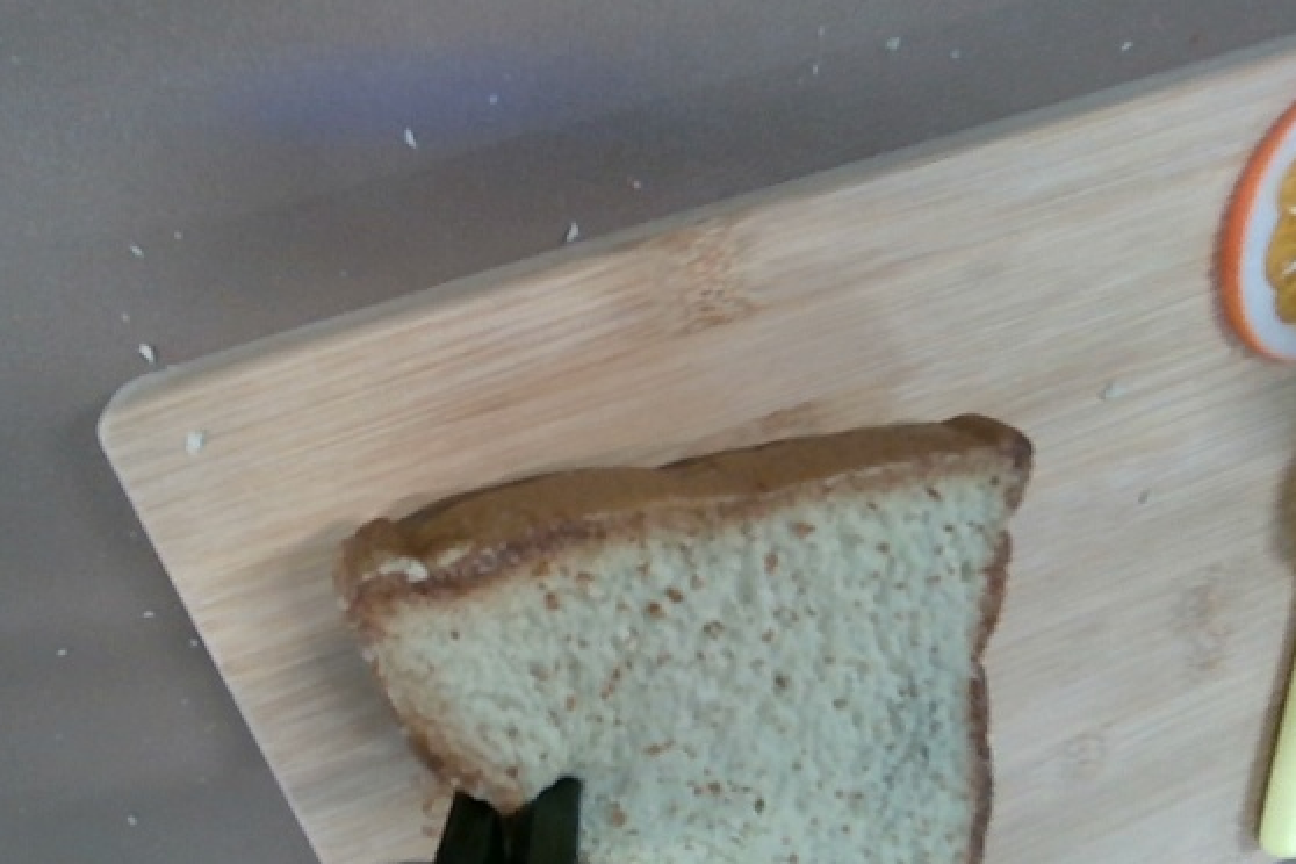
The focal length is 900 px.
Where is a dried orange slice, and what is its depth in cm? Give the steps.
Location: (1269, 240)
Edges: (1268, 131), (1268, 356)
Apparent span = 356 - 131 = 225 px
Actual span ~ 4.5 cm
Distance from the camera = focal length * actual span / apparent span = 900 * 4.5 / 225 = 18.0 cm
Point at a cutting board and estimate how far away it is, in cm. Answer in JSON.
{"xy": [1011, 270], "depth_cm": 16.4}
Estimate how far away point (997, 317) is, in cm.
16.7
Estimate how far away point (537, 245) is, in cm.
15.5
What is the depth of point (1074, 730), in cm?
22.2
